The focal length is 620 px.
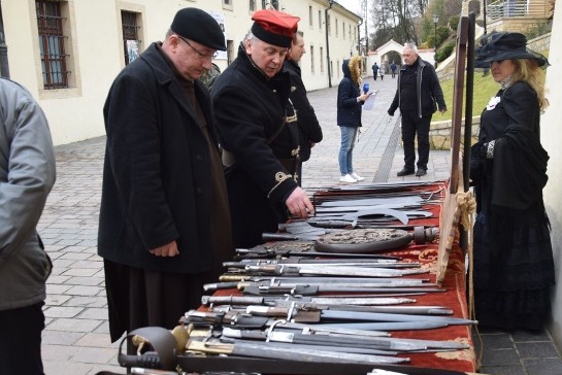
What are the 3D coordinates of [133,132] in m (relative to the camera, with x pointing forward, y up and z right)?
(2.60, 0.22, -0.60)

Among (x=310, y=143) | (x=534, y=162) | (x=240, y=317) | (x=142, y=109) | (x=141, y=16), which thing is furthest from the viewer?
(x=141, y=16)

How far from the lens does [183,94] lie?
9.00ft

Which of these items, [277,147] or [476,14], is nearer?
[476,14]

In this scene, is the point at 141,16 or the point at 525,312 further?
the point at 141,16

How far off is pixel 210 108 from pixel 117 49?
14321 mm

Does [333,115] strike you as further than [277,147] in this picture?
Yes

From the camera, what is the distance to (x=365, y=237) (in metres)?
2.77

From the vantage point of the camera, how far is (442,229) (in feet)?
8.24

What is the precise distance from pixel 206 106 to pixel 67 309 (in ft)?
7.81

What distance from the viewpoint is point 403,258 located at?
103 inches

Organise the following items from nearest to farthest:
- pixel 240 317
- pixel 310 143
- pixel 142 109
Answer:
pixel 240 317 → pixel 142 109 → pixel 310 143

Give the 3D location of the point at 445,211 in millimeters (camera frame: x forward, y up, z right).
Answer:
(2467, -97, 665)

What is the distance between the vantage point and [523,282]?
369 cm

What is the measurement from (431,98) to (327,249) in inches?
268

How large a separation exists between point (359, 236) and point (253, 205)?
79 centimetres

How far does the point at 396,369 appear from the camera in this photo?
1626 millimetres

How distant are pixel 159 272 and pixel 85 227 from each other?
4.60 metres

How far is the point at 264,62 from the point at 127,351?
5.05 ft

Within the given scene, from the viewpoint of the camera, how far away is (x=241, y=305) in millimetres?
2155

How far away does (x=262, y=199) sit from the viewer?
338cm

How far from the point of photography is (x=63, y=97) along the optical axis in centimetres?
1426

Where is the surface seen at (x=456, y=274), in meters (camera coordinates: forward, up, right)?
(2.43, -0.35, 0.70)
